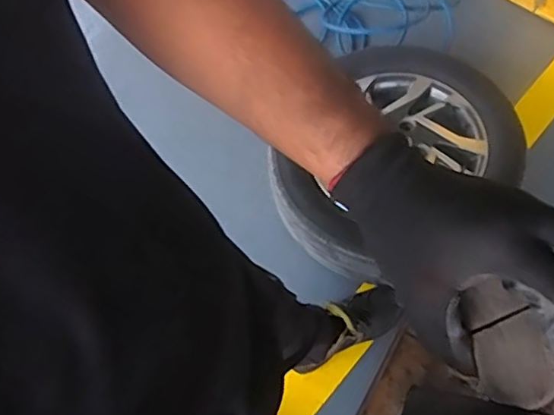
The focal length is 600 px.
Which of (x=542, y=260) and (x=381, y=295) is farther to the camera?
(x=381, y=295)

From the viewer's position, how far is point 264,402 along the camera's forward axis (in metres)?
0.537

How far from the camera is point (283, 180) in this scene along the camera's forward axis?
1.341m

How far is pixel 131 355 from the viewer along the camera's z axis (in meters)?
0.323

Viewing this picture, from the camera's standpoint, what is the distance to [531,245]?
30.0 centimetres

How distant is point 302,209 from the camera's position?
1318mm

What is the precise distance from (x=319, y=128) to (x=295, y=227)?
3.269 ft

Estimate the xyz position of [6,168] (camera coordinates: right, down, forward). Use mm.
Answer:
(-99, -14, 236)

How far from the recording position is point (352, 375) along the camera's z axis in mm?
1285

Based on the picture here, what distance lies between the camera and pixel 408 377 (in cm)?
49.7

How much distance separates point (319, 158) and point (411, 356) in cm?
23.9

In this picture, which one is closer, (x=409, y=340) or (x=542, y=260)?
(x=542, y=260)

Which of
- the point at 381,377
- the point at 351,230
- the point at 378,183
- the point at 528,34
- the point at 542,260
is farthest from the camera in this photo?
the point at 528,34

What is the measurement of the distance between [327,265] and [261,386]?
864 mm

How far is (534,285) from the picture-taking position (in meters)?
0.293

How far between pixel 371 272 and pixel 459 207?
100.9 cm

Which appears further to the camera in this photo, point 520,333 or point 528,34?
point 528,34

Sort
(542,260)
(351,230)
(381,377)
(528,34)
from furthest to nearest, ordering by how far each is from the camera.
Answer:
(528,34) → (351,230) → (381,377) → (542,260)

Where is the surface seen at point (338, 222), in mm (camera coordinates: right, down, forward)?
(134, 33, 1275)

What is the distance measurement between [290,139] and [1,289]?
0.175 m

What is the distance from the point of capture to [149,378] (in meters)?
0.344

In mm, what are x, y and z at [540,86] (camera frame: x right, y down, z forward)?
(817, -376, 1785)

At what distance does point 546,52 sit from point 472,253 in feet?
5.635
